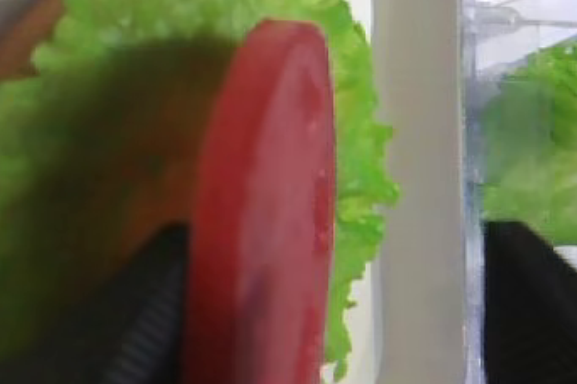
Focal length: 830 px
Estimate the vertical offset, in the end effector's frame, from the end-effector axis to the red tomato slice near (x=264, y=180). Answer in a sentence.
Viewed through the wrist-mounted camera, the red tomato slice near (x=264, y=180) is displaced vertically from the gripper's boresight by 0.7 in up.
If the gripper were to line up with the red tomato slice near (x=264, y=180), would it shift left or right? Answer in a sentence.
Horizontally, the red tomato slice near (x=264, y=180) is offset from the gripper to the left.
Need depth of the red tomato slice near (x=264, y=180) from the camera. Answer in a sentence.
The red tomato slice near (x=264, y=180) appears at a camera distance of 4.3 in.
